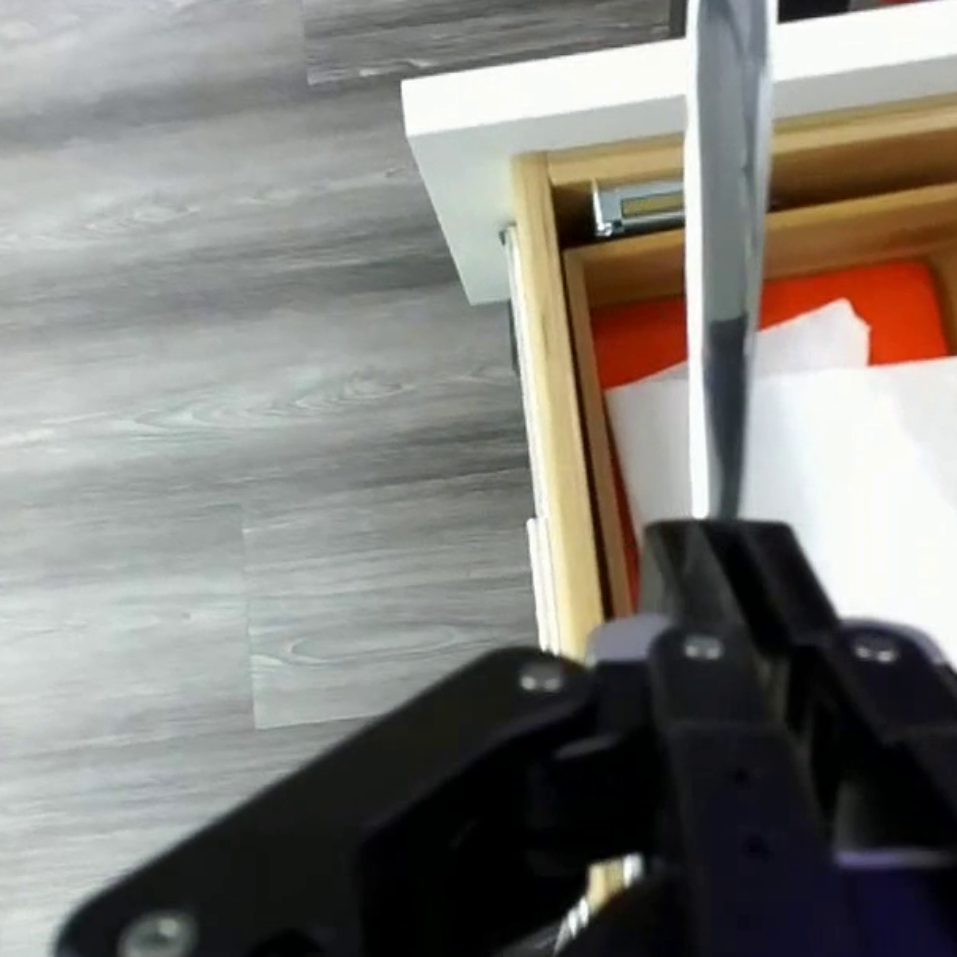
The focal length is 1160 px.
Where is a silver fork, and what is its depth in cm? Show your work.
Location: (728, 217)
Endpoints: (686, 215), (766, 218)
Span in pixels = sqrt((766 - 686)**2 + (218 - 215)**2) = 80 px
Actual span ~ 1.2 cm
Distance = focal length * actual span / span in pixels = 1160 * 1.2 / 80 = 17.4 cm
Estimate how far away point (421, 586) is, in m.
1.154
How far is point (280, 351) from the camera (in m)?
1.217
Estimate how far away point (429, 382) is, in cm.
119.1
